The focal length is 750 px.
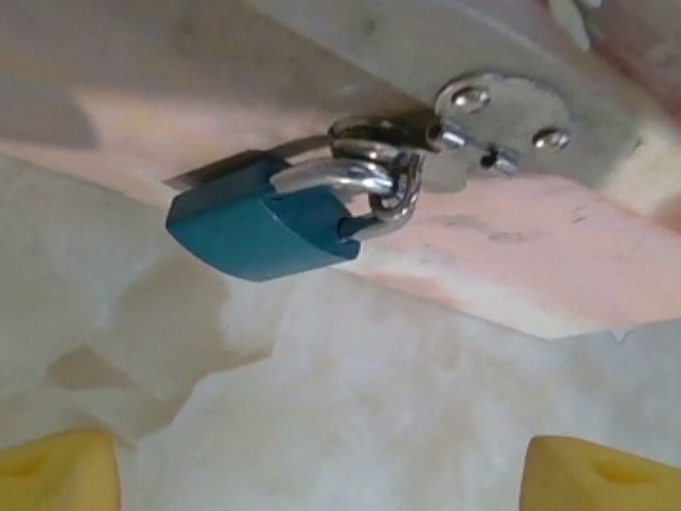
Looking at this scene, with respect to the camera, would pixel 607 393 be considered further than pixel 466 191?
Yes

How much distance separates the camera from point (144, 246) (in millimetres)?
144

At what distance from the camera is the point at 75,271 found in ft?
0.439

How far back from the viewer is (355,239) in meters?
0.123

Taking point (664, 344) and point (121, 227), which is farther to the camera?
point (664, 344)

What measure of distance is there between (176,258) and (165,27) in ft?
0.219

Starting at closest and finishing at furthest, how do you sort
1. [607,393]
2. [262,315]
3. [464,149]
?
[464,149] < [262,315] < [607,393]

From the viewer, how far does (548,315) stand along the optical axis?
7.58 inches

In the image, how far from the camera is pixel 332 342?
6.64 inches

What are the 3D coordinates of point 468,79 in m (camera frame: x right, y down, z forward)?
(0.016, -0.022, 0.092)

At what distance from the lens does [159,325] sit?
14.2cm

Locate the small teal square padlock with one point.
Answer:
[269,227]

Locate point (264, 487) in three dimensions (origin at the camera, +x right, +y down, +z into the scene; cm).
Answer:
(-1.5, 4.5, 15.0)

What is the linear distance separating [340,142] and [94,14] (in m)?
0.038

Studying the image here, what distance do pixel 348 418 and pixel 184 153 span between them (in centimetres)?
7.4

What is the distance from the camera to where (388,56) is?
0.090 metres

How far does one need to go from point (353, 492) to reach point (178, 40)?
0.108 meters

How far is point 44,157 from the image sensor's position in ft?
0.427
